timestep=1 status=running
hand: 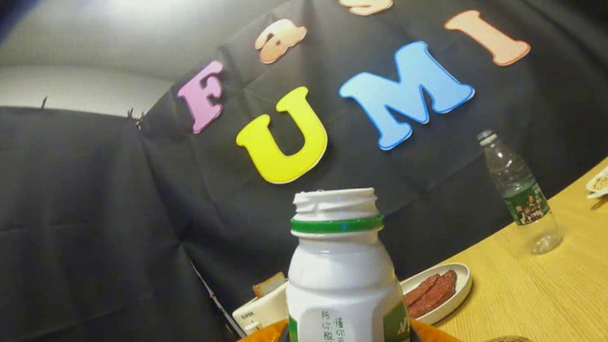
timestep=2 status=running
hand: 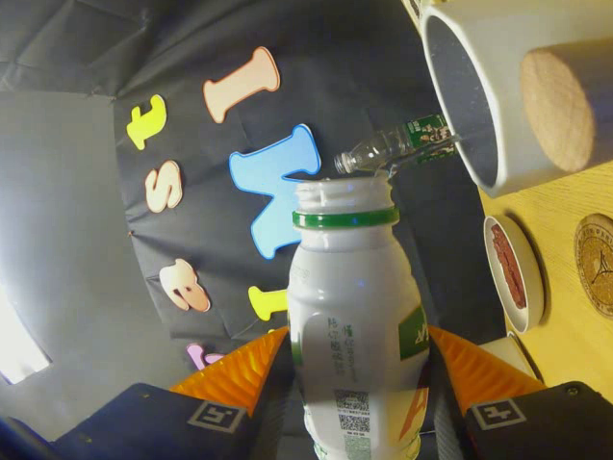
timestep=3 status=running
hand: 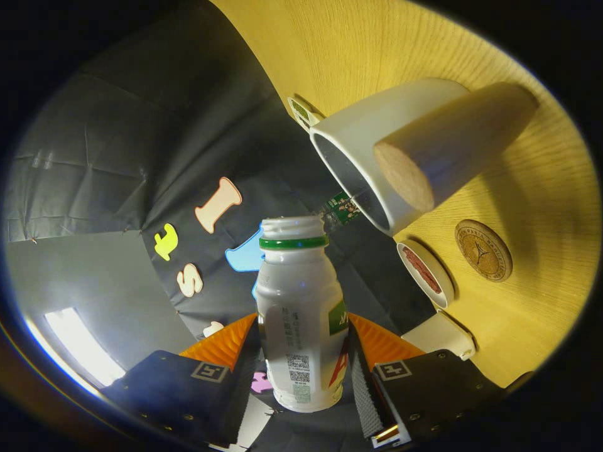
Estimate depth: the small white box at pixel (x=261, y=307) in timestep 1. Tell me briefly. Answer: Depth: 440 millimeters.
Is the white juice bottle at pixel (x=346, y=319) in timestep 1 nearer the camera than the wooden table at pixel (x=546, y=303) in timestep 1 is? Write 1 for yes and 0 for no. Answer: 1
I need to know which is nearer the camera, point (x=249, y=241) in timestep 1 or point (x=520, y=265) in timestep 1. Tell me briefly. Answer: Going with point (x=520, y=265) in timestep 1.
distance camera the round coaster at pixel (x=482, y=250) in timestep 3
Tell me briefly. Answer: Maybe 127 millimeters.
